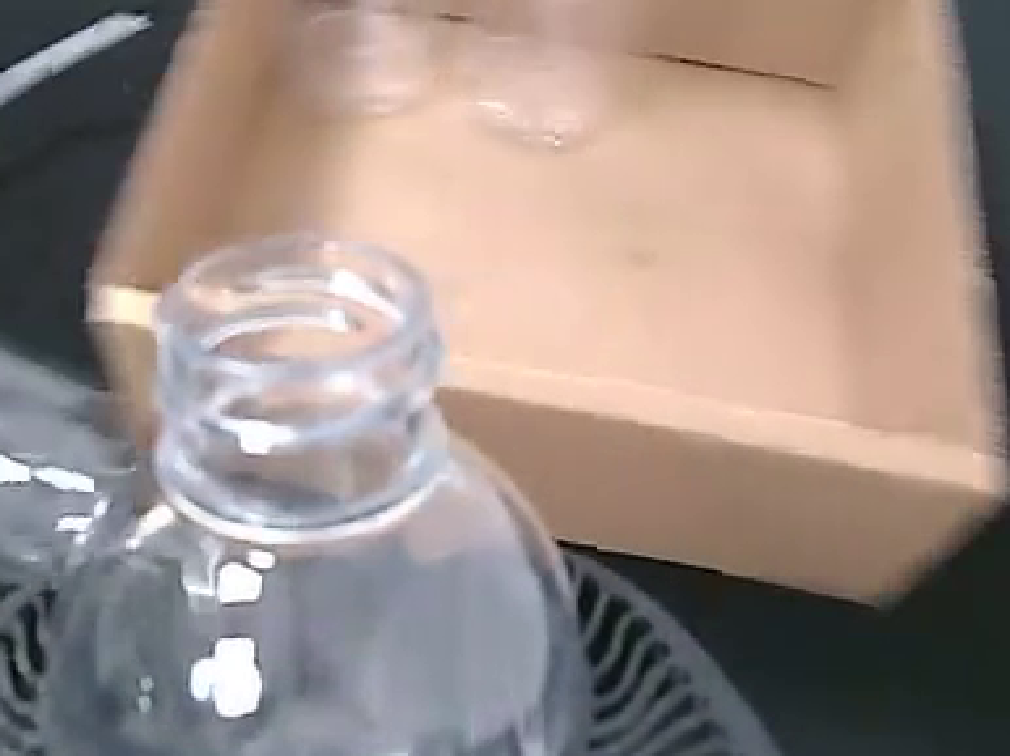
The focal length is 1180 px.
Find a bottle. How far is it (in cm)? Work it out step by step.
Location: (320, 686)
Edge pixels: (64, 614), (571, 614)
Apparent size = 571 - 64 = 507 px
True size ~ 4.4 cm
Depth = focal length * true size / apparent size = 1180 * 4.4 / 507 = 10.2 cm
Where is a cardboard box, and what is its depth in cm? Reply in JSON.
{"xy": [715, 315], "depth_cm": 26.2}
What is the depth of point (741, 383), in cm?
25.3
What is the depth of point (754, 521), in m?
0.213
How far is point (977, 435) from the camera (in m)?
0.193
